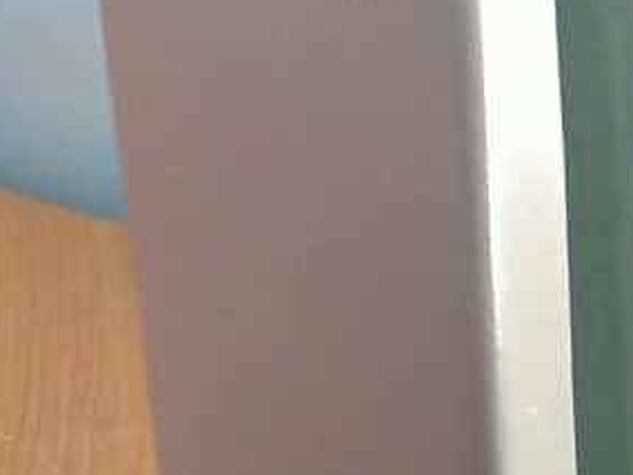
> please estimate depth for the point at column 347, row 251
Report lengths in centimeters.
9.2 centimeters
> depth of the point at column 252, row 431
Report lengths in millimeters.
104 millimeters
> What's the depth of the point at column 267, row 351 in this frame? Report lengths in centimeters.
10.1 centimeters
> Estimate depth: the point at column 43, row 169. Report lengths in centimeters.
64.5 centimeters
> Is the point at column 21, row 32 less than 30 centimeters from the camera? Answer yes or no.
no
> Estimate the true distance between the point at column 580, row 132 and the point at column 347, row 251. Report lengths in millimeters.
39 millimeters
